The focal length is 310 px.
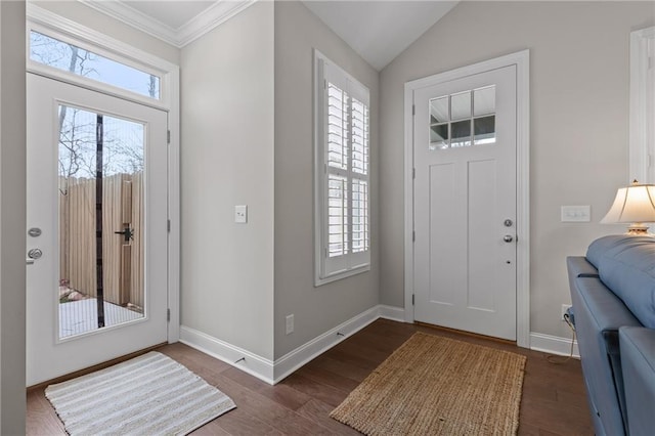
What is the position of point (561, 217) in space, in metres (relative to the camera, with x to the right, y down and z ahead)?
(1.88, 0.00, 2.48)

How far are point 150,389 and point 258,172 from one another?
1565 millimetres

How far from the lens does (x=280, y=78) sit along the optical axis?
2137 mm

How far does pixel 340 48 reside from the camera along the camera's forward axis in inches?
109

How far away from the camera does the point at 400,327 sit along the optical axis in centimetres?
310

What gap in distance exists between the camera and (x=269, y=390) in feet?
6.48

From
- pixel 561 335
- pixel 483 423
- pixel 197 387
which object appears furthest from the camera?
pixel 561 335

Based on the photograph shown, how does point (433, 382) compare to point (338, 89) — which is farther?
point (338, 89)

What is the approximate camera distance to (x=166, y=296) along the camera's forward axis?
2684 mm

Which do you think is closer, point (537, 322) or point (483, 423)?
point (483, 423)

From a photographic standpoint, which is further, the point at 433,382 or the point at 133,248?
the point at 133,248

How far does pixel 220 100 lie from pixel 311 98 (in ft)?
2.39

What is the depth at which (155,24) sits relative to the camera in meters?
2.54

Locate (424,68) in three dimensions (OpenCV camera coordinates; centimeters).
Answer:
(98, -151, 312)

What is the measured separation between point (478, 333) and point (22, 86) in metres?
3.32

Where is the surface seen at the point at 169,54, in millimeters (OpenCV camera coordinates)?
(-1380, -1425, 2695)

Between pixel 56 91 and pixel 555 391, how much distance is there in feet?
12.5

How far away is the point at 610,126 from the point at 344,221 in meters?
2.14

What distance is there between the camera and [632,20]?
2.24 metres

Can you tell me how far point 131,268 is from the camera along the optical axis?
248 cm

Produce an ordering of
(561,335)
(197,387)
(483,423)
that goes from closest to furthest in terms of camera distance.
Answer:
(483,423) < (197,387) < (561,335)

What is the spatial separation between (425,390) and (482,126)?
7.37ft

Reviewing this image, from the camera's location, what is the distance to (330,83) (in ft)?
8.41
